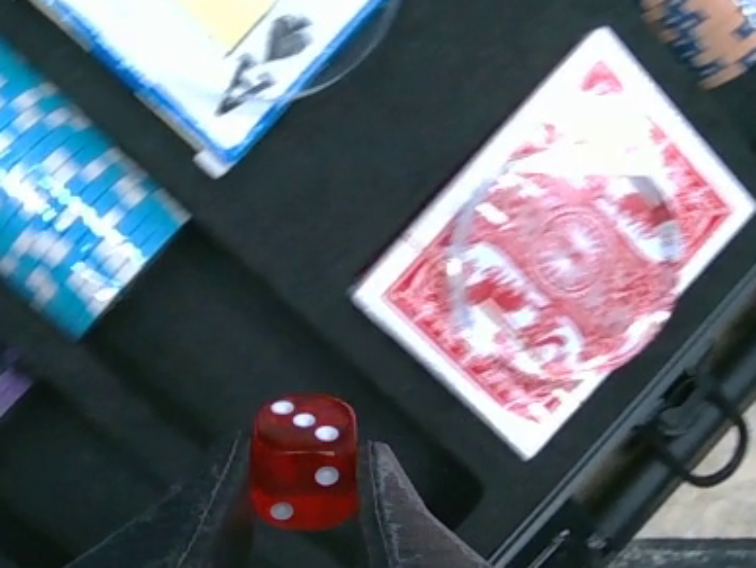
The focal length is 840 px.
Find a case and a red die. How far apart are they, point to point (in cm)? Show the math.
Case: at (238, 327), depth ≈ 22.7 cm
Red die: at (306, 444), depth ≈ 12.7 cm
Offset in the image plane ≈ 2.9 cm
Depth offset = 22.7 - 12.7 = 10.0 cm
Total distance = sqrt(offset in the image plane^2 + depth offset^2) = sqrt(2.9^2 + 10.0^2) = 10.4 cm
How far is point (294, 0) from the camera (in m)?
0.185
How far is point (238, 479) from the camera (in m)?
0.119
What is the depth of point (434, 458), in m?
0.227
